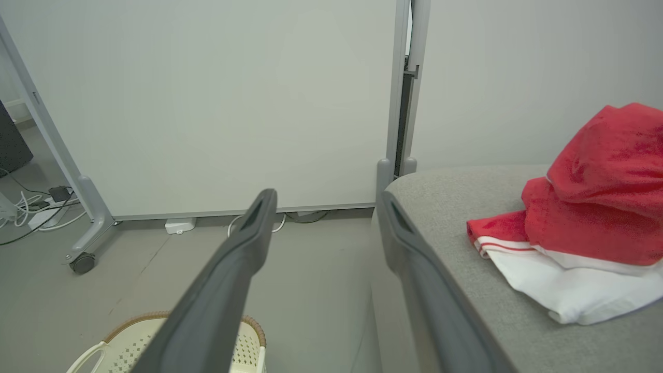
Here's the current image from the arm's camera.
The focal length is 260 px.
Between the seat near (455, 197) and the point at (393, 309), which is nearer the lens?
The point at (393, 309).
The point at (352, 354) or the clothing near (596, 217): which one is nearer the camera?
The clothing near (596, 217).
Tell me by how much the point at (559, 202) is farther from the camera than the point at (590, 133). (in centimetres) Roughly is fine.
3 cm.
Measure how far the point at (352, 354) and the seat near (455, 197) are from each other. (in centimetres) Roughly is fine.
40 cm.
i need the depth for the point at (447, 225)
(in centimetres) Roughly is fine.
33 cm.
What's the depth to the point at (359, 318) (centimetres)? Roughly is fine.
60 cm.
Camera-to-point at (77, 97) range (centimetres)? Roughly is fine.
65 cm.
